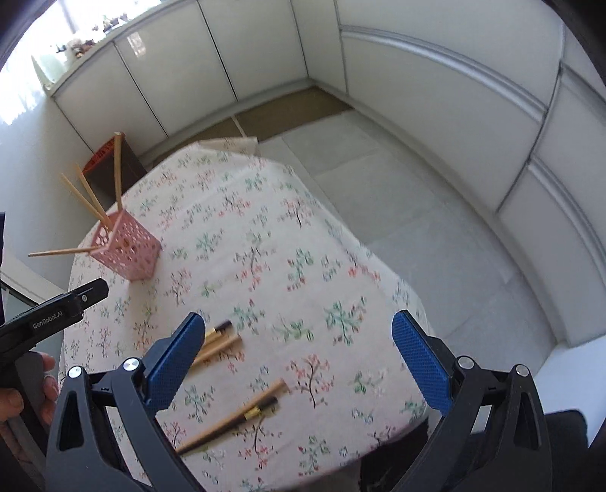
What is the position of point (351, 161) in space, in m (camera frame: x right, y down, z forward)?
(0.174, -0.294, 0.728)

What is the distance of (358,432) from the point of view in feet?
0.579

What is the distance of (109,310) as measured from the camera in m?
0.310

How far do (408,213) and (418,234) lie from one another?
7.3 centimetres

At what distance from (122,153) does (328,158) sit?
866mm

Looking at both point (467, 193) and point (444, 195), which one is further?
point (444, 195)

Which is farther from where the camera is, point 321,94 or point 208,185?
point 321,94

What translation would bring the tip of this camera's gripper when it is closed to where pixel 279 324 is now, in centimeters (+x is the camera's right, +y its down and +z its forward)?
(-2.3, 4.7, 12.3)

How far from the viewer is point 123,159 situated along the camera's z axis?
73.8cm

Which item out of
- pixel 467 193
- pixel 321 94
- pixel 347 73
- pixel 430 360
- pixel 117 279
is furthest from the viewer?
pixel 321 94

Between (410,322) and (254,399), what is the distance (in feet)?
0.660

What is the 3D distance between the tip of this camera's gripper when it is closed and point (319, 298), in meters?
0.131

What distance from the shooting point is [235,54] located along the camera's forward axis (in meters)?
0.777

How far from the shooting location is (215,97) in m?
0.930

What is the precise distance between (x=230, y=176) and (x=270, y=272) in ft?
0.721

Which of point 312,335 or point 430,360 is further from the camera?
point 312,335

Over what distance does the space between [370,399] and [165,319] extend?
0.281 meters

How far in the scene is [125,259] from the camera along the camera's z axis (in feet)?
0.889

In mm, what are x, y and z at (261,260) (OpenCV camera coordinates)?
(-48, 14, 297)

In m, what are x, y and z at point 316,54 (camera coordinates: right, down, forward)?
(0.081, -0.909, 0.799)

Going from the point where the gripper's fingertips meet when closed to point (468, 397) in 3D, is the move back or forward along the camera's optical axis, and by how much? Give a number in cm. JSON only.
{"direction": "back", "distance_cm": 8.5}

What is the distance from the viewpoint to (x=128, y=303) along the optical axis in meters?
0.309

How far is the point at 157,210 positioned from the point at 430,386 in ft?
1.597

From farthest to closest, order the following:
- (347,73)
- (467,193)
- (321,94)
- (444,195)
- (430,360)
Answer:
(321,94) > (347,73) > (444,195) > (467,193) > (430,360)

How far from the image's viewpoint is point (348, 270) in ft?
0.874

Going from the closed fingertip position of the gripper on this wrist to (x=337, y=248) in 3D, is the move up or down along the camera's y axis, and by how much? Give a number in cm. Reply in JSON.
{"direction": "up", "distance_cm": 3.8}

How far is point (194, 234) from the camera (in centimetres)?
34.5
